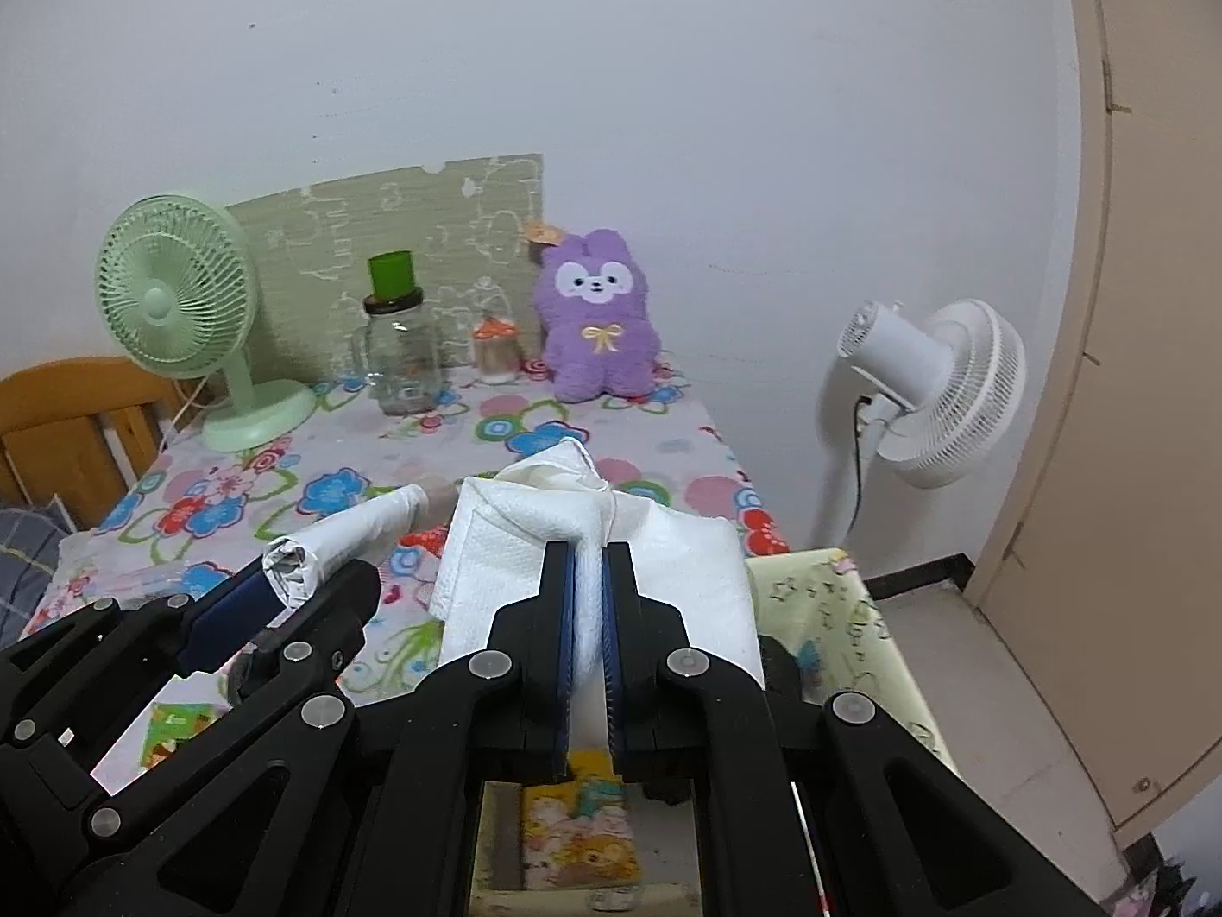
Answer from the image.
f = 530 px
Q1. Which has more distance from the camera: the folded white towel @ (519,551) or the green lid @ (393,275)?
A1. The green lid.

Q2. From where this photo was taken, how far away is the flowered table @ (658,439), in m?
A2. 0.541 metres.

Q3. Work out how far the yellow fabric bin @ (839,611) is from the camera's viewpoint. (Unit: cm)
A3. 23.1 centimetres.

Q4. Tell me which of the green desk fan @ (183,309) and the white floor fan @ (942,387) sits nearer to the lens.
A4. The green desk fan.

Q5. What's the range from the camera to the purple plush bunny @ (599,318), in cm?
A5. 60.3 centimetres.

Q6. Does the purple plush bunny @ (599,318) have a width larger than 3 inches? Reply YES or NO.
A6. YES.

